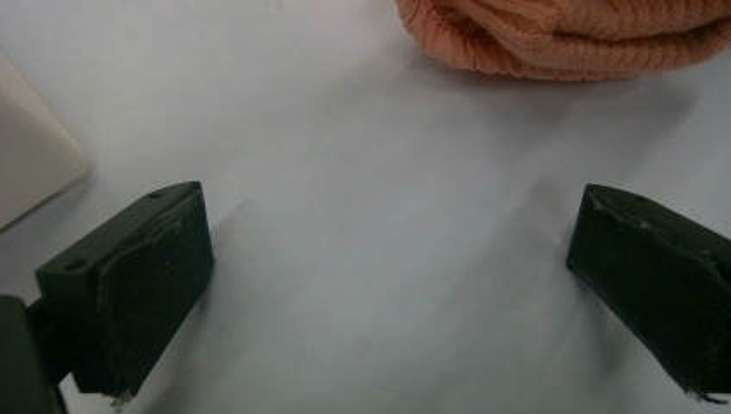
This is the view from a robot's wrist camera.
Is it the case that the spot at pixel (302, 75) lies farther from the camera than the knit cuff at (559, 35)? (Y/N)
Y.
Depth to the spot at pixel (78, 168), please.
10.1 cm.
Please tell me the depth of the spot at pixel (540, 268) as seen from the camera.
9.8 cm.
Has the spot at pixel (519, 195) got more than 4 cm of space between it and the camera? (Y/N)
Y.
Can you tell how far the spot at pixel (593, 62) is from the camera?
9.8 cm.
How far off is the spot at pixel (500, 273) from whoever took this picture?
9.7 cm.
